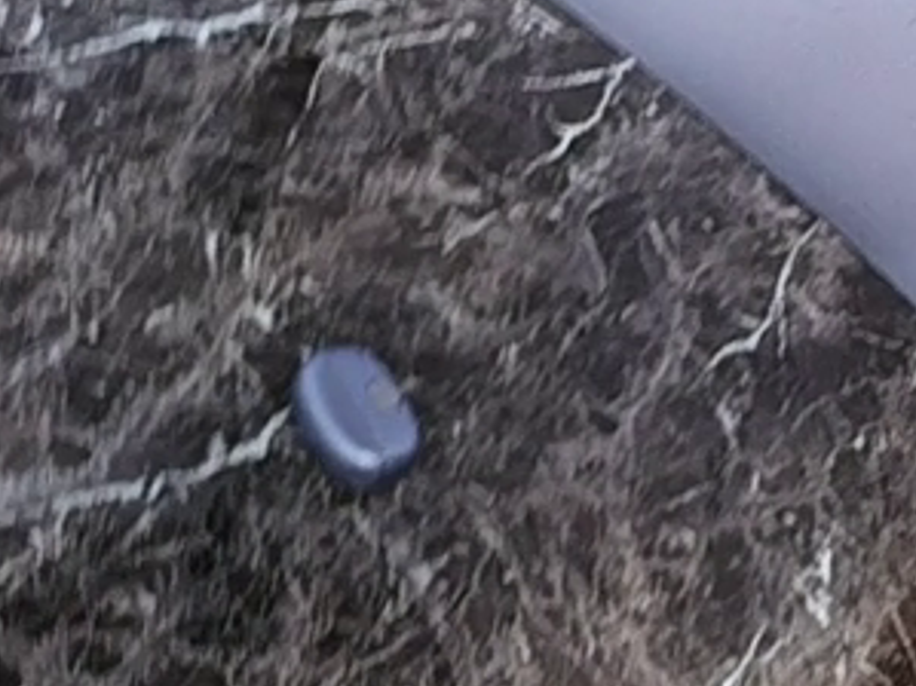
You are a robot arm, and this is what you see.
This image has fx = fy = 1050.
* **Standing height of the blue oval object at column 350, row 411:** 2.8 cm
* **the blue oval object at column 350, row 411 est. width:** 4.5 cm
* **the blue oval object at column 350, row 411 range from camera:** 41.8 cm
